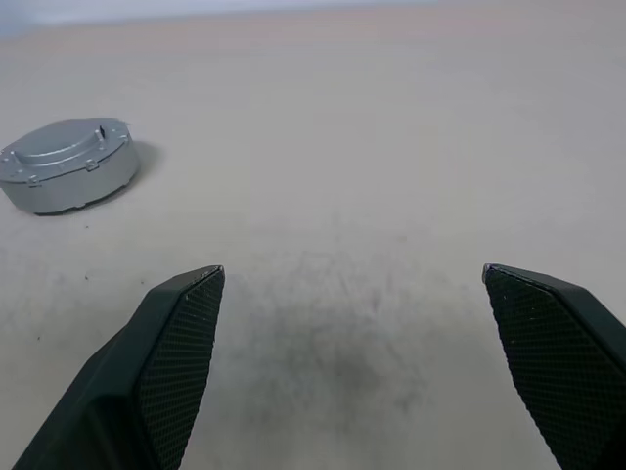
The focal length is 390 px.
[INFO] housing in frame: Yes.
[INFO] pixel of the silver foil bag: Can't see any silver foil bag.
